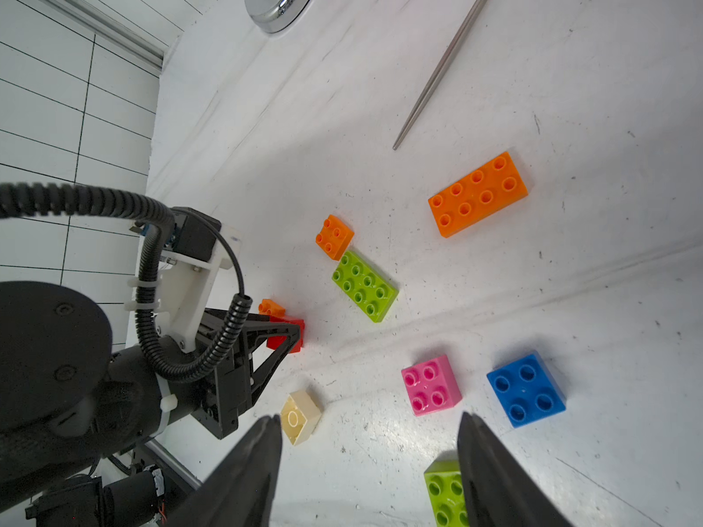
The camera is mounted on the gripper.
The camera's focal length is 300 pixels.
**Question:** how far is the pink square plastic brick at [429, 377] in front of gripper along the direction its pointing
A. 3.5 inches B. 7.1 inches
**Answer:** A. 3.5 inches

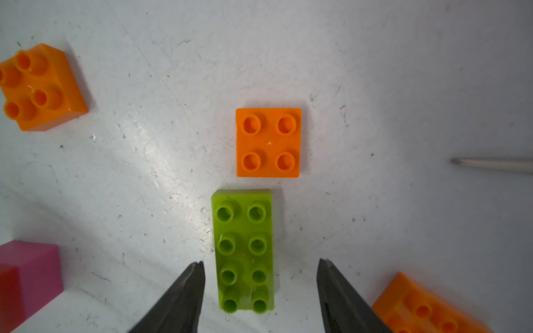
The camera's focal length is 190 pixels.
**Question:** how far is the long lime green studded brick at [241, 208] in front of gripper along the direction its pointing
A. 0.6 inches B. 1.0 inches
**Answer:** A. 0.6 inches

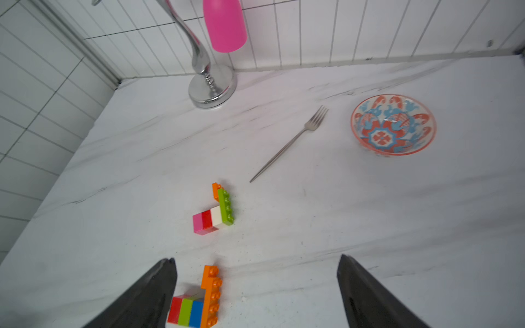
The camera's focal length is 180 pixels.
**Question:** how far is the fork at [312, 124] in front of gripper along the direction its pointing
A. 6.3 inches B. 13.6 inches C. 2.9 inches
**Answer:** B. 13.6 inches

